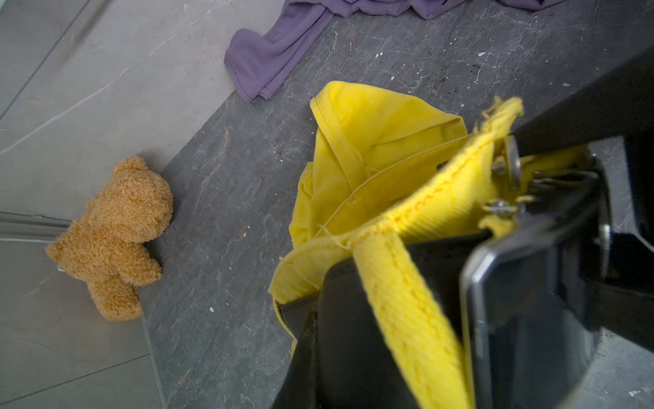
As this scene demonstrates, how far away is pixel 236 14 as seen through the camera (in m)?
0.43

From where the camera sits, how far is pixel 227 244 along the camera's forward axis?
41.2cm

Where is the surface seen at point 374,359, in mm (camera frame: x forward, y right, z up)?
(62, 13, -41)

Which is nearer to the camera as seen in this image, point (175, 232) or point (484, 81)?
point (484, 81)

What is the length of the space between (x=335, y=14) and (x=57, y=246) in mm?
627

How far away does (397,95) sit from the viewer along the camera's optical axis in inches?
12.30

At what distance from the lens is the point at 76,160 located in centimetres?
43.4

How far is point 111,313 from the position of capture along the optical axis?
1.497ft

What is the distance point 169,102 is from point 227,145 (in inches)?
5.47

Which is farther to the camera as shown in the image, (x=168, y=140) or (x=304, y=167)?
(x=168, y=140)

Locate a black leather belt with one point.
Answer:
(346, 311)

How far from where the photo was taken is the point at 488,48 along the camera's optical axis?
1.053ft

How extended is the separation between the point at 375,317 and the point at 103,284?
0.59 m

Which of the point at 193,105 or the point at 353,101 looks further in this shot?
the point at 193,105

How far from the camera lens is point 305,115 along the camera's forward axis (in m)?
0.41

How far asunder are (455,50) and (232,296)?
50.3 cm

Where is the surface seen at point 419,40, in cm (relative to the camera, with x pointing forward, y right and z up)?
(36.2, 14.8, 22.8)

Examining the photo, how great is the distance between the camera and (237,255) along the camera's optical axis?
15.70 inches
